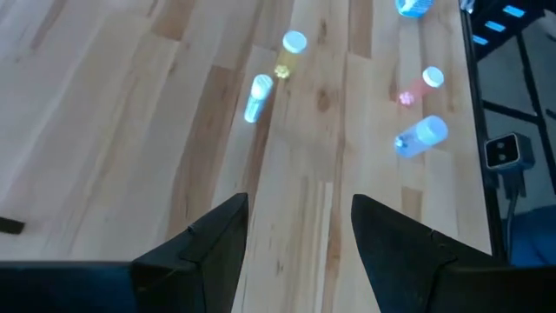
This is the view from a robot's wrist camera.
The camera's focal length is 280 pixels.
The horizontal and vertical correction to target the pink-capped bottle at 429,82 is 17.9 centimeters right and 2.6 centimeters up.
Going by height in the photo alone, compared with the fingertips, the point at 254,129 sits higher.
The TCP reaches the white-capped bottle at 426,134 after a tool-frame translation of 16.0 centimeters right, 2.9 centimeters down and 22.2 centimeters forward.
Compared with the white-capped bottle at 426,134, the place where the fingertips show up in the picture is lower.
